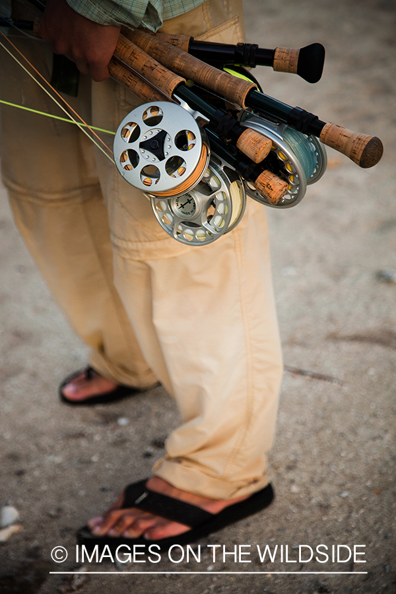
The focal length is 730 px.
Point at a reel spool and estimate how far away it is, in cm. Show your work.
Pixel: (288, 159)
Opposite edges: (249, 111), (304, 195)
Apparent span = sqrt((304 - 249)**2 + (195 - 111)**2) = 100 px
Physical span ~ 10.5 cm
Distance = focal length * physical span / apparent span = 730 * 10.5 / 100 = 76.7 cm
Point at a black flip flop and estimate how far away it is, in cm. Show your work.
Pixel: (176, 515)
Opposite edges: (77, 532), (270, 503)
Apparent span = sqrt((270 - 77)**2 + (532 - 503)**2) = 195 px
Physical span ~ 26.7 cm
Distance = focal length * physical span / apparent span = 730 * 26.7 / 195 = 100.0 cm
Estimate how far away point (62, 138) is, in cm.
98.5
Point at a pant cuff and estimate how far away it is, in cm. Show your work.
Pixel: (206, 481)
Opposite edges: (152, 469), (263, 488)
Apparent span = sqrt((263 - 152)**2 + (488 - 469)**2) = 113 px
Physical span ~ 15.2 cm
Distance = focal length * physical span / apparent span = 730 * 15.2 / 113 = 98.2 cm
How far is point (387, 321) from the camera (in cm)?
132.6
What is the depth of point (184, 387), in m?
0.937
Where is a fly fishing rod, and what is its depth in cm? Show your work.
Pixel: (261, 101)
Opposite edges: (124, 34), (379, 159)
Apparent span = sqrt((379 - 124)**2 + (159 - 34)**2) = 284 px
Physical span ~ 29.9 cm
Distance = focal length * physical span / apparent span = 730 * 29.9 / 284 = 76.9 cm
